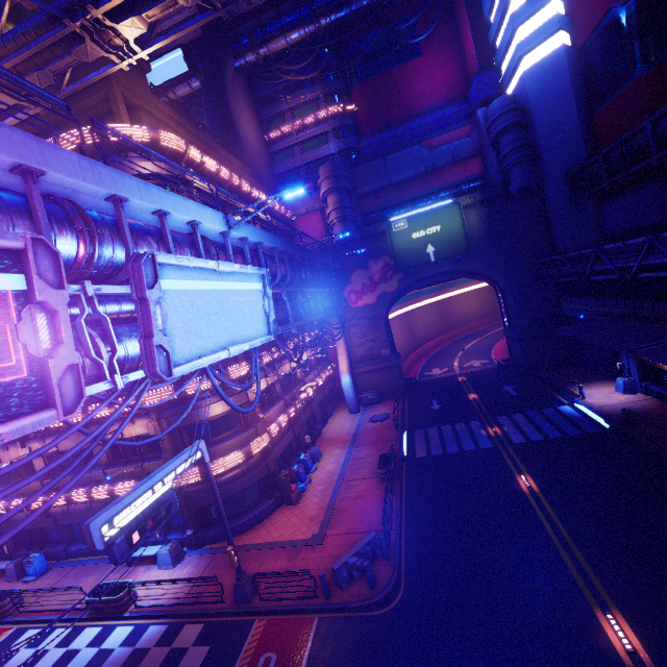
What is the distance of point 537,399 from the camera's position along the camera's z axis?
27.1m

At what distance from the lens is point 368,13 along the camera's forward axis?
42531 mm

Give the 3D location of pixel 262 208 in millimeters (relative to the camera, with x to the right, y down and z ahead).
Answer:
(-2687, -4688, 12555)

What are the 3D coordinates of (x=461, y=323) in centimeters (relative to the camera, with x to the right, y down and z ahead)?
(2531, -196, 6612)

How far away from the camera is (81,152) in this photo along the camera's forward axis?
7.41 meters

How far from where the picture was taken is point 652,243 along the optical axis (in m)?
18.5

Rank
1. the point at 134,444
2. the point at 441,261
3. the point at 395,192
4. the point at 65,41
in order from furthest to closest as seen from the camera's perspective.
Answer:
1. the point at 395,192
2. the point at 441,261
3. the point at 65,41
4. the point at 134,444

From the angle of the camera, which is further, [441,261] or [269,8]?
[269,8]

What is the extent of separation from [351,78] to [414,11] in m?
10.2

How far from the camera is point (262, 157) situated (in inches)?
1724

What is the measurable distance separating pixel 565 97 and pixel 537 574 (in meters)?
35.5

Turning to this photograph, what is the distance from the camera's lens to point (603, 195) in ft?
93.5

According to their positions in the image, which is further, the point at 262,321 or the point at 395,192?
the point at 395,192

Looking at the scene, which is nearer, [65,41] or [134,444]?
[134,444]

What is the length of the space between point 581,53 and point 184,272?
122ft

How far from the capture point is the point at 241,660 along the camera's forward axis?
474 inches

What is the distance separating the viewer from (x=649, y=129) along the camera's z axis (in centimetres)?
1964

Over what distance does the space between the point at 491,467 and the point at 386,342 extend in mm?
19114

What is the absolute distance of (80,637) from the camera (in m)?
15.0

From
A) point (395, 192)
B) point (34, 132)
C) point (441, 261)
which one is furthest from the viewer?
point (395, 192)

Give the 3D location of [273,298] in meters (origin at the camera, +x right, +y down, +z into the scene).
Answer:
(-3.64, -2.12, 20.25)

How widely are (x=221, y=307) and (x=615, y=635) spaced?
15435mm

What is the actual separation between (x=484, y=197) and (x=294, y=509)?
31.9 metres
